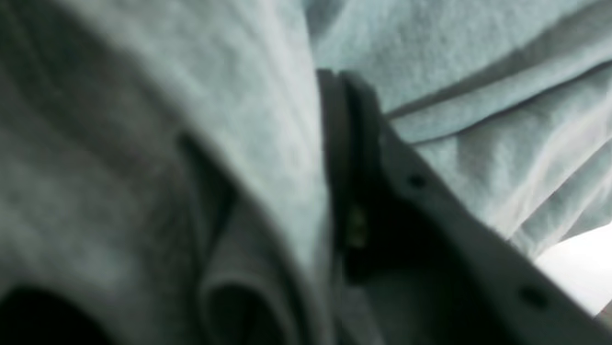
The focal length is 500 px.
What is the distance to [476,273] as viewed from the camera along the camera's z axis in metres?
0.07

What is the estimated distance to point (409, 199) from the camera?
80 mm

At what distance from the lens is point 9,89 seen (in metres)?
0.07

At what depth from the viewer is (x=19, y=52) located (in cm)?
7.0

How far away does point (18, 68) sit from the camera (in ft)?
0.23

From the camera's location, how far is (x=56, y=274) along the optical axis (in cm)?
6.6

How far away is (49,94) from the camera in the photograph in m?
0.07
